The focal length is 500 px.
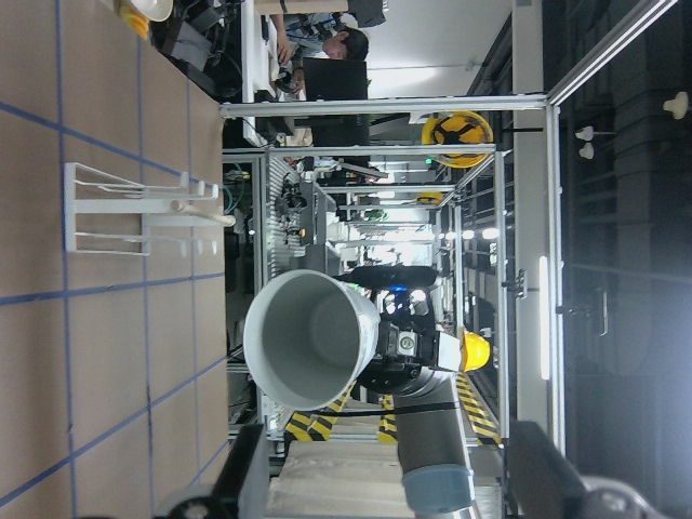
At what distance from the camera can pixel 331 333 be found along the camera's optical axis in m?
0.364

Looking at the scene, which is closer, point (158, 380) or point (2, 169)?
point (2, 169)

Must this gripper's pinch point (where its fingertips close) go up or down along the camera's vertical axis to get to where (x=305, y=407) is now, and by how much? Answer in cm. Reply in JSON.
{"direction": "down", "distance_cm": 2.7}

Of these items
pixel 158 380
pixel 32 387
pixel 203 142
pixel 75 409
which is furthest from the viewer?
pixel 203 142

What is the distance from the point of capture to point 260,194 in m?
1.975

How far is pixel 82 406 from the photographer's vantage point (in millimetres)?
764

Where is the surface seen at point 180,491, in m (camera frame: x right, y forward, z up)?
(-0.368, 1.090, -0.500)

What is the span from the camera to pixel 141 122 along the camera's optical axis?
0.954 meters

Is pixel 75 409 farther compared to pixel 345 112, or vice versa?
pixel 345 112

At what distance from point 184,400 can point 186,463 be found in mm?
147

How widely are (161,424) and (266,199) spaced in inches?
43.95

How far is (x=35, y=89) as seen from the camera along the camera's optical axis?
0.663 meters

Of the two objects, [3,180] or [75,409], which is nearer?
[3,180]

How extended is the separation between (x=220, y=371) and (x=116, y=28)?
0.883m

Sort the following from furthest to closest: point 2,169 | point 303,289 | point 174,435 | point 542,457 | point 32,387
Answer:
point 174,435 > point 32,387 > point 2,169 > point 303,289 > point 542,457

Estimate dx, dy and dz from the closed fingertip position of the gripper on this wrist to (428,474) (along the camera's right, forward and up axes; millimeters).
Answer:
(67, 342, -155)

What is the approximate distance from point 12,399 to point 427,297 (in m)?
0.531

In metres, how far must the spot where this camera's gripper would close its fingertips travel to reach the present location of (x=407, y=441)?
0.389

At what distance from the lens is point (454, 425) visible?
20.47 inches

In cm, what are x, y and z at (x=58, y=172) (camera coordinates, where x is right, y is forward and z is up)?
(-41.3, 71.4, 12.7)

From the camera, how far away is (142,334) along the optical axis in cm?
95.3

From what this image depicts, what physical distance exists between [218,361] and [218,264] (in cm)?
26.9

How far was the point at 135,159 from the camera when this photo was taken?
3.061 feet

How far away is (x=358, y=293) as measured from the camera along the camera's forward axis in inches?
13.67

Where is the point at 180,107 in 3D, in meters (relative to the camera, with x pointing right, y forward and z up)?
(-0.382, 1.135, 0.349)

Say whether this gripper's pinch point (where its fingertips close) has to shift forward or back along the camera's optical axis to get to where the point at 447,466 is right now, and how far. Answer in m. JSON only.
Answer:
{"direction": "forward", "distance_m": 0.341}

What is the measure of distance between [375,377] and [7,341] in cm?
47.9
